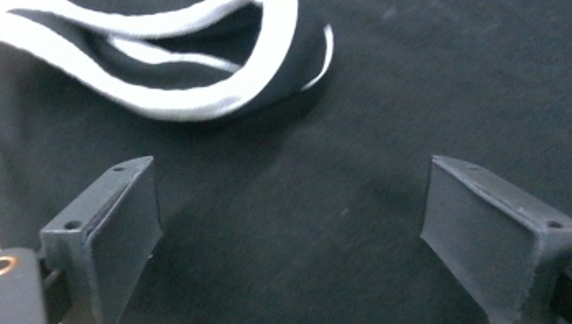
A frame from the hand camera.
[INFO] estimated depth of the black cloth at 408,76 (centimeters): 15
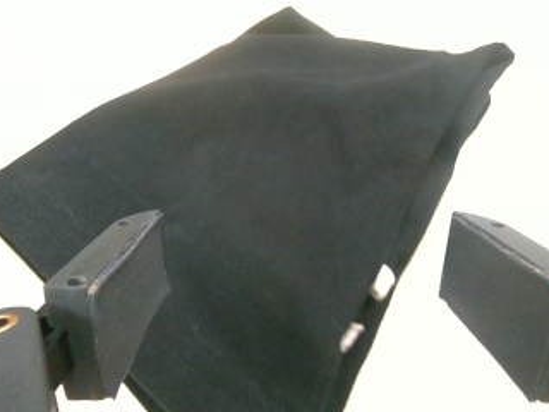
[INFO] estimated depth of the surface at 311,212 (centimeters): 16
